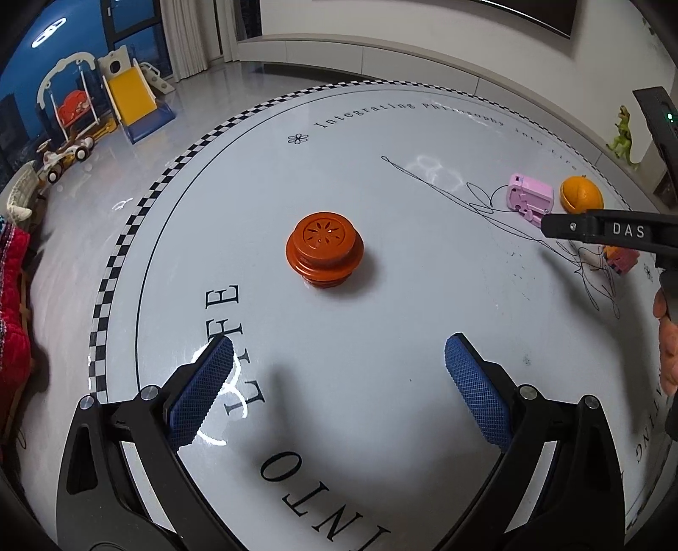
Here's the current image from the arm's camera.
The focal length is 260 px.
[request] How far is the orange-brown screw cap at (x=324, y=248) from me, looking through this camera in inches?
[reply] Approx. 5.4 inches.
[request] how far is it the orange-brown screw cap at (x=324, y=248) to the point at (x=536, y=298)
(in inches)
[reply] Approx. 6.3 inches.
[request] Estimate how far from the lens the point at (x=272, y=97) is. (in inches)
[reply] Approx. 53.3 inches.
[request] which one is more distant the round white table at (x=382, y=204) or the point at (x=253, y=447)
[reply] The round white table at (x=382, y=204).
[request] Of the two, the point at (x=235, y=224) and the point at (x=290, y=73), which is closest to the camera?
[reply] The point at (x=235, y=224).
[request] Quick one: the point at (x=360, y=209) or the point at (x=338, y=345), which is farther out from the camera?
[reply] The point at (x=360, y=209).
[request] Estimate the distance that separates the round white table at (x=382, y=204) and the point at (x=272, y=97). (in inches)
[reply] Approx. 63.8 inches.
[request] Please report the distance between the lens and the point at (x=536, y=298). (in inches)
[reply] Approx. 6.2 inches.
